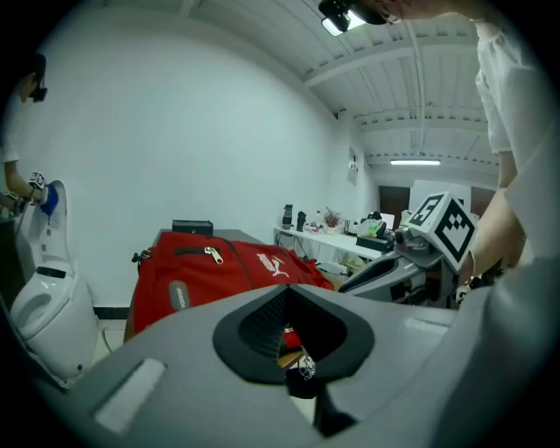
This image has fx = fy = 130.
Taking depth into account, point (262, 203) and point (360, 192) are 2.20 m apart.
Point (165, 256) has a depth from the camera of 0.19 m.
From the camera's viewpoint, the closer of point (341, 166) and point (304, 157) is point (304, 157).
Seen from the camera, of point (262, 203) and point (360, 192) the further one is point (360, 192).
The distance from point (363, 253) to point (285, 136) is 1.30 m.
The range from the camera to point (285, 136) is 1.24 m.
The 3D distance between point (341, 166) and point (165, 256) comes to 2.23 m.
